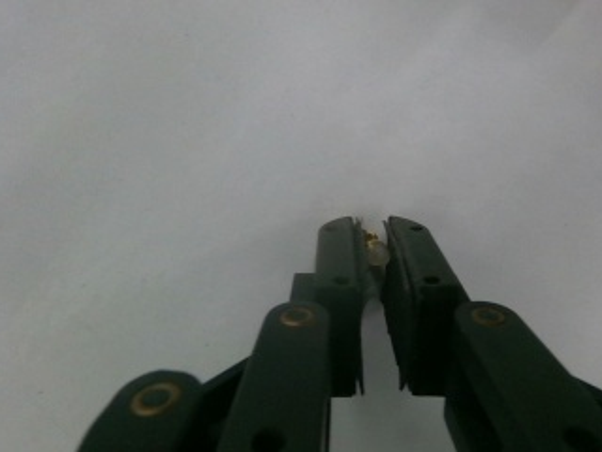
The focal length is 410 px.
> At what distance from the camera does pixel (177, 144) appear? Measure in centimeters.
around 11.3 cm
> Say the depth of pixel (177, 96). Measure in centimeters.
around 11.3 cm
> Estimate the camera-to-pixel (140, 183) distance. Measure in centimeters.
around 11.2 cm
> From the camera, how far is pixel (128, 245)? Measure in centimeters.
around 11.2 cm
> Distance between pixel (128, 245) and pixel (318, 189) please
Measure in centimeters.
around 5.3 cm
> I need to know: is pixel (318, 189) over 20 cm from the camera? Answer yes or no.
no
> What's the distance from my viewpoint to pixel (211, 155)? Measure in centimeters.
around 11.2 cm
